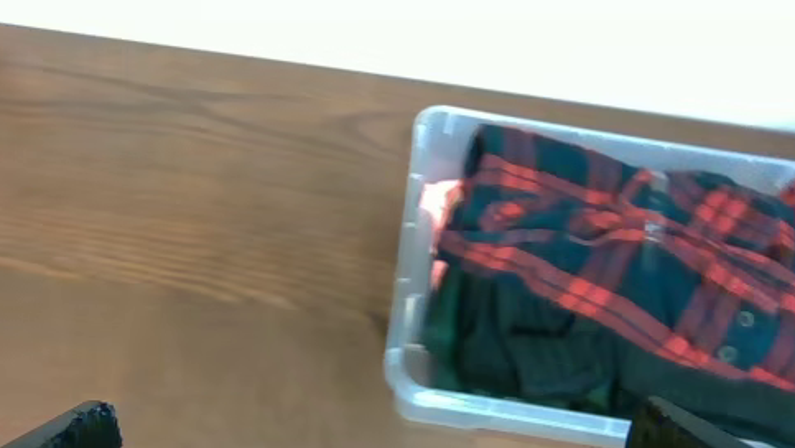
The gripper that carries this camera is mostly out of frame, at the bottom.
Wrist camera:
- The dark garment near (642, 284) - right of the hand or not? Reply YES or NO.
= YES
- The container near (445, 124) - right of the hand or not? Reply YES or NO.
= YES
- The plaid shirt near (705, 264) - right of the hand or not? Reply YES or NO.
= YES
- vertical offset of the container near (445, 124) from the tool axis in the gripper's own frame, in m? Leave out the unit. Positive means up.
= -0.052
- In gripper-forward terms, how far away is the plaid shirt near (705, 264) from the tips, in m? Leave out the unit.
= 0.272
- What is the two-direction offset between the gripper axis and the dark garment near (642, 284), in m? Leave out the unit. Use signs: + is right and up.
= 0.208, -0.133
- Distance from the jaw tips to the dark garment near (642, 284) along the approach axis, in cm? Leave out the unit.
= 27.1
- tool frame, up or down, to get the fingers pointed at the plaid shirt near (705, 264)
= down
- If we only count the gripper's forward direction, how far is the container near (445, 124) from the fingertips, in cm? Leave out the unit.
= 42.4
